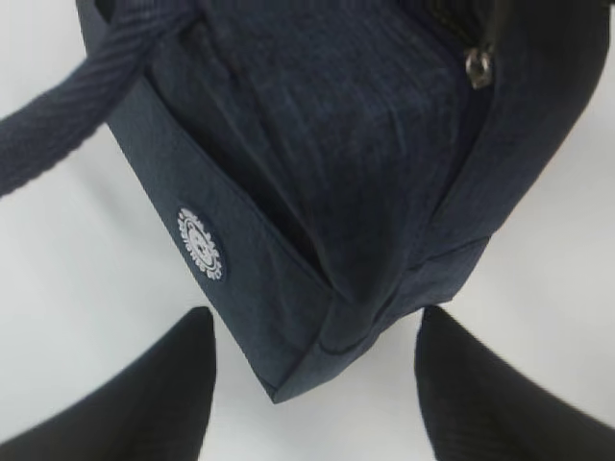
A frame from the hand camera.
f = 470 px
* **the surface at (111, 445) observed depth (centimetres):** 6.4
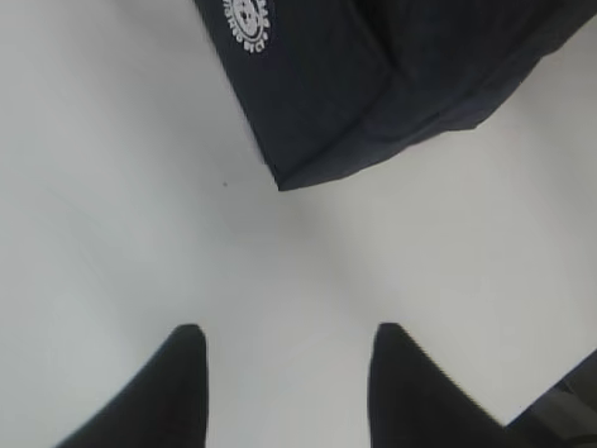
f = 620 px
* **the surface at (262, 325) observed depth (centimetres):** 32.8
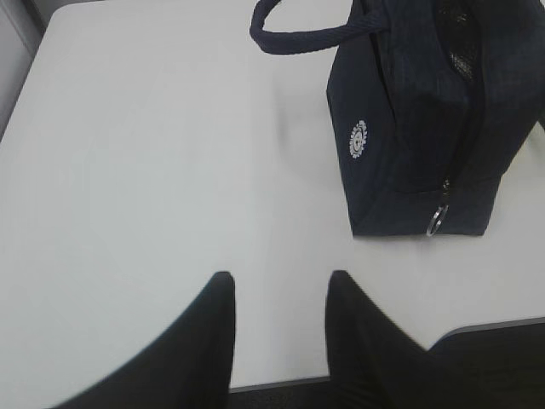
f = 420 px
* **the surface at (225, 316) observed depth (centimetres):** 9.8
